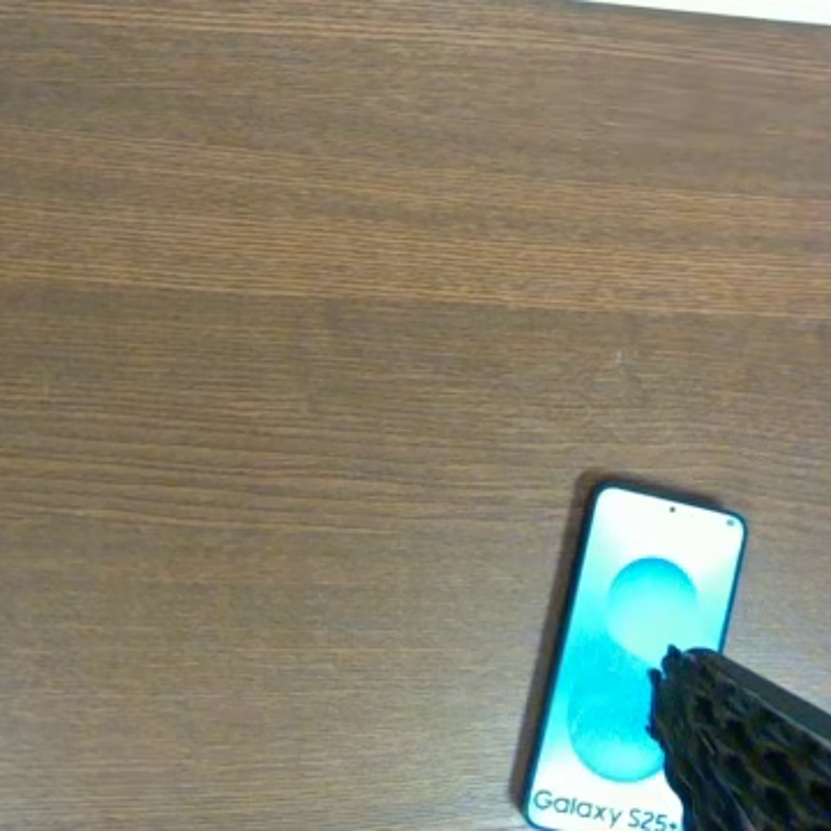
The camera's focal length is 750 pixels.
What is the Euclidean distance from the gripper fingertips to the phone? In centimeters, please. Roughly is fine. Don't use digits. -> twenty-nine centimetres
